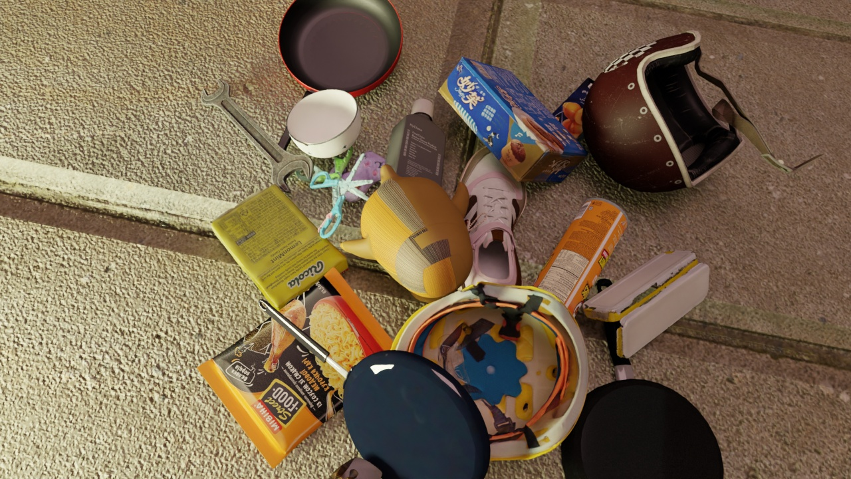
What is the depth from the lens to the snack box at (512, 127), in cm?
95.1
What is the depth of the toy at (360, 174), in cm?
95.9
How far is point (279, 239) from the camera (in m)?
0.87
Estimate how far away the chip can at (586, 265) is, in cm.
88.0
